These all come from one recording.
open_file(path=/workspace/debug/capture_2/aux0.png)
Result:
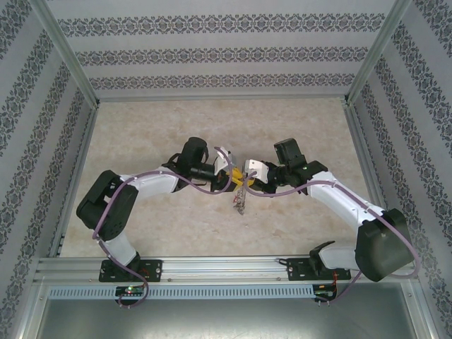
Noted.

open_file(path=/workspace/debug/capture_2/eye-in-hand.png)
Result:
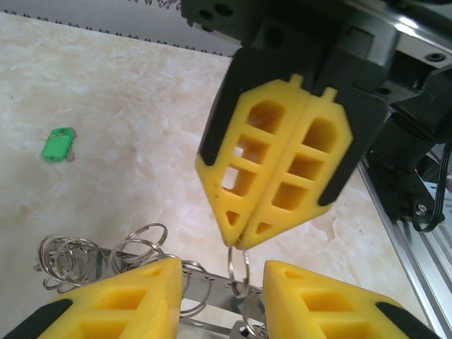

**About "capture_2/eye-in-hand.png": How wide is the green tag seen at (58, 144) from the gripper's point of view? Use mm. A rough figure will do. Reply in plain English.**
Close to 27 millimetres.

